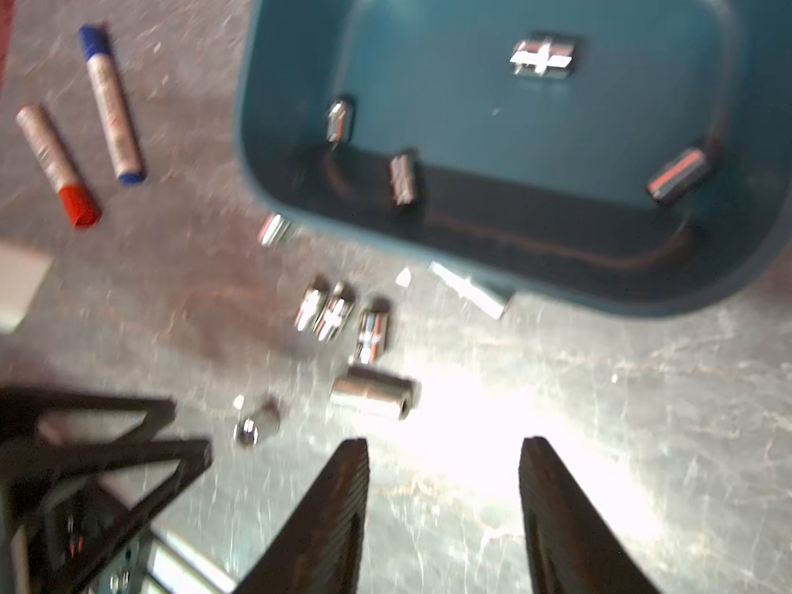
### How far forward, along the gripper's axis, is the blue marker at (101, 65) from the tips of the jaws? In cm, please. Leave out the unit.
30

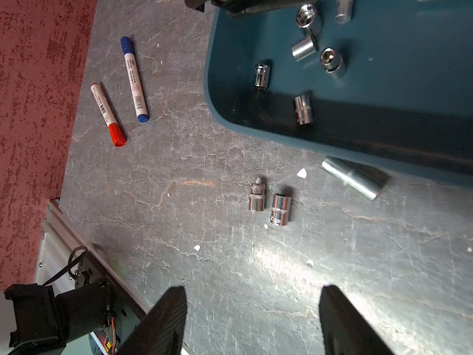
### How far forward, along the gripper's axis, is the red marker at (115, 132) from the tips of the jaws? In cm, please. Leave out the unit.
31

